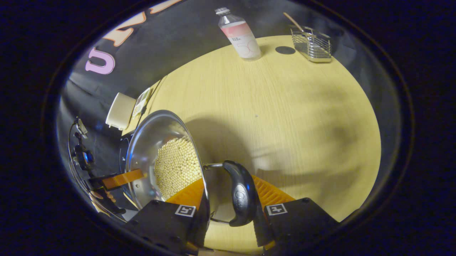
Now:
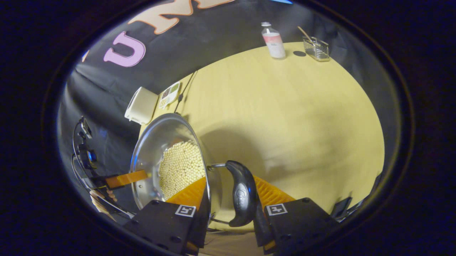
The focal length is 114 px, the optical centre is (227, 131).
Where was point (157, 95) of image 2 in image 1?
[135, 100]
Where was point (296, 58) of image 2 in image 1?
[279, 58]
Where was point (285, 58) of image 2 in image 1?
[259, 58]
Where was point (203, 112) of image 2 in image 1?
hidden
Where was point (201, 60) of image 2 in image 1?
[168, 64]
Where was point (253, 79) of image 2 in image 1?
[205, 93]
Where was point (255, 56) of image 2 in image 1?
[223, 56]
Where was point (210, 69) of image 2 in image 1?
[176, 75]
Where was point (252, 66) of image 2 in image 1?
[213, 71]
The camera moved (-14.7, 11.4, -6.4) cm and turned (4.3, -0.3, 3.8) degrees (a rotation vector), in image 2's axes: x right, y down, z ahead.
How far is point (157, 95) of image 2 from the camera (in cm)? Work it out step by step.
In image 1: (135, 100)
Lens distortion: too large to triangulate
Depth ≈ 61.5 cm
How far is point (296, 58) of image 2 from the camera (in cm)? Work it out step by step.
In image 1: (279, 58)
Lens distortion: too large to triangulate
Depth ≈ 28.6 cm
